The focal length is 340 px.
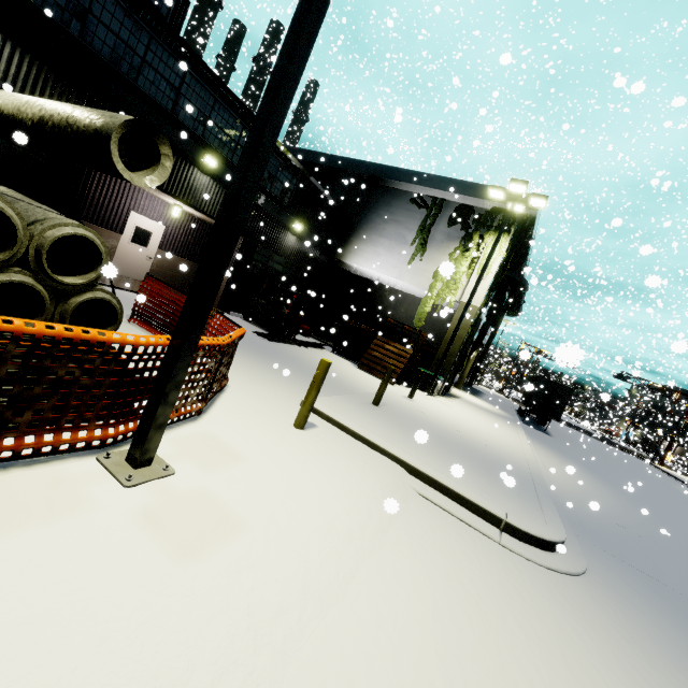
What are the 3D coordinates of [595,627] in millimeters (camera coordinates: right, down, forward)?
(3061, 3455, 4195)

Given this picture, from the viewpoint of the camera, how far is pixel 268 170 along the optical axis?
49.8 ft

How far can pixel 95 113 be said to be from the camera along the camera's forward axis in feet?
19.4

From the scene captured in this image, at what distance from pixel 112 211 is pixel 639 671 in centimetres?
1670

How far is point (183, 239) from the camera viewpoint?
49.6ft

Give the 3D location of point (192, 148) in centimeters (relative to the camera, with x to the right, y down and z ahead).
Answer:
(-523, -676, 1192)

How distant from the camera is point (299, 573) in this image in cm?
297

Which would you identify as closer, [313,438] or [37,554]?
[37,554]

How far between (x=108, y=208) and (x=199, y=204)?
3074 mm

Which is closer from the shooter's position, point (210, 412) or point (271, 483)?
point (271, 483)

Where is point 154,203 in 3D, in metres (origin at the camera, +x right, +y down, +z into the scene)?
(-7.46, -5.52, 13.52)

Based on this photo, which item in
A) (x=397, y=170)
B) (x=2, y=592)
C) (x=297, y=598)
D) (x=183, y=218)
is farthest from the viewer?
(x=397, y=170)

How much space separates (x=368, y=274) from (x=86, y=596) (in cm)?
2193

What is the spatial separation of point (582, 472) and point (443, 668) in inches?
615

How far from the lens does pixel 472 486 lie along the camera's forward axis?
6.47 m

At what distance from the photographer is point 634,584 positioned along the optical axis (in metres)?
5.90

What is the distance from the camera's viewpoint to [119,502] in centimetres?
288

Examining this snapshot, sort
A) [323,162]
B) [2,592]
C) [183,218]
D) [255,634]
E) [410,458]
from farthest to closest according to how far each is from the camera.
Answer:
[323,162] > [183,218] > [410,458] > [255,634] > [2,592]

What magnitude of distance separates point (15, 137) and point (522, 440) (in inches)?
667

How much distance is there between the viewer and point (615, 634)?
13.9 feet

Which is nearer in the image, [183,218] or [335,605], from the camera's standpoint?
[335,605]

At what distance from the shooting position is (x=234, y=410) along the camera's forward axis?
5.71 meters

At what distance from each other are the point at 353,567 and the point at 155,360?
291 cm
